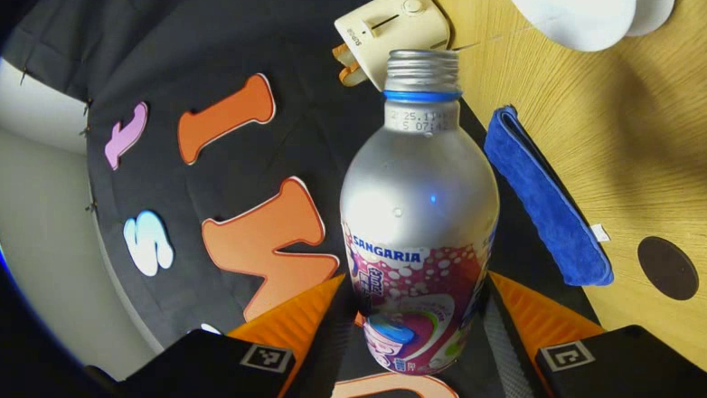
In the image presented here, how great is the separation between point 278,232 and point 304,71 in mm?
368

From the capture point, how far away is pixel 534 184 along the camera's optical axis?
0.341 metres

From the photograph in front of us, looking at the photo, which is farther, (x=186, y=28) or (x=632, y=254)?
(x=186, y=28)

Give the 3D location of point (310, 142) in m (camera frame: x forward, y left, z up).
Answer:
(0.573, 0.089, 0.126)

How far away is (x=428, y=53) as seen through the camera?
0.246 ft

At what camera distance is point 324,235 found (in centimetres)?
53.7

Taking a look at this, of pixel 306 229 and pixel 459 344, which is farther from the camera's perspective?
pixel 306 229

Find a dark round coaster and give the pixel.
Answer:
[667,267]

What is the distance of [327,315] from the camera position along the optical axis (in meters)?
0.107

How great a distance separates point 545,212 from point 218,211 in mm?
648

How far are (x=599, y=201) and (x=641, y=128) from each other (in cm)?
13.3

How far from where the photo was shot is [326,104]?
561 mm

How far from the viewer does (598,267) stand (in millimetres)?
266

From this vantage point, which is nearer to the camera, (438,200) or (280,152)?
(438,200)

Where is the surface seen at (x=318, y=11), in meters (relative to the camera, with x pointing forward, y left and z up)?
(0.460, 0.092, 0.411)

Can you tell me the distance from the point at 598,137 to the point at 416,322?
21.8 cm

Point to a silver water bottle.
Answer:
(420, 206)

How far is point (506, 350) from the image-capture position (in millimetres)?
78

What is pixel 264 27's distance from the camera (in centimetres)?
48.2
